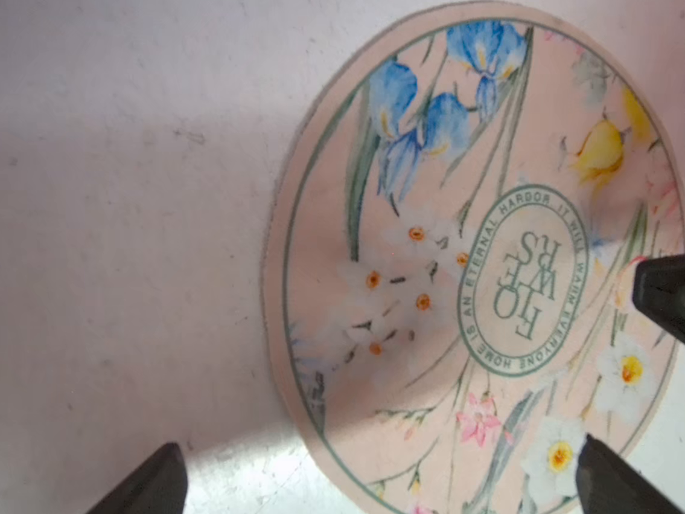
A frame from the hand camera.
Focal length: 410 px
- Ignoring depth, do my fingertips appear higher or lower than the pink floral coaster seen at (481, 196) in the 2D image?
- lower
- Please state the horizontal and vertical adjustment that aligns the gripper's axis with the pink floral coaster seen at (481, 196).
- 36 mm to the right / 36 mm up
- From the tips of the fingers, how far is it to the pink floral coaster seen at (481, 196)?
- 86 mm
